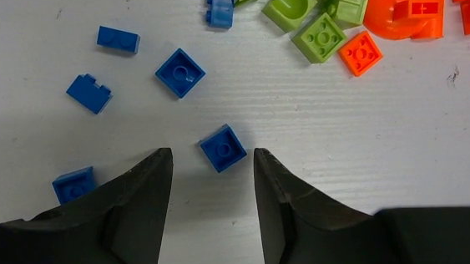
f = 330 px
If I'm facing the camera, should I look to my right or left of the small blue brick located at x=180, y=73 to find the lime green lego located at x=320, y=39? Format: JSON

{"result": "left"}

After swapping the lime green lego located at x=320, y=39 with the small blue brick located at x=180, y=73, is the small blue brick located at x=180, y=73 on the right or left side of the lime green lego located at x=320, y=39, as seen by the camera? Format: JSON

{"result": "right"}

